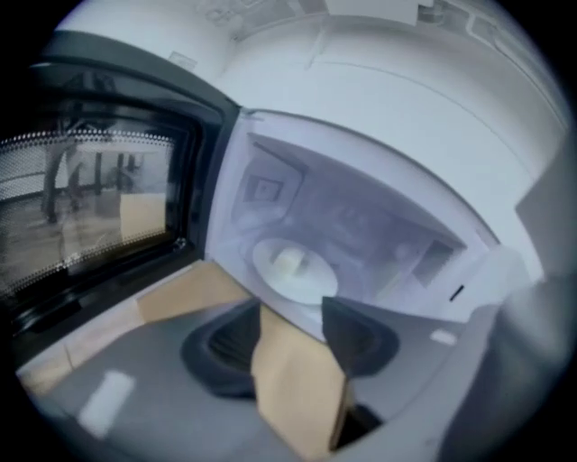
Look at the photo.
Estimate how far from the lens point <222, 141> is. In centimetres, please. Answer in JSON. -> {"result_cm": 14.1}
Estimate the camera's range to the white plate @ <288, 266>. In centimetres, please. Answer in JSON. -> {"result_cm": 19.8}
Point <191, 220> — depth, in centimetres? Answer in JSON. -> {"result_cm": 15.9}
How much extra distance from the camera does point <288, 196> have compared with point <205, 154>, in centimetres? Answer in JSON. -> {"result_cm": 25.5}
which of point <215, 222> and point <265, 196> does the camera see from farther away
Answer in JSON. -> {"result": "point <265, 196>"}
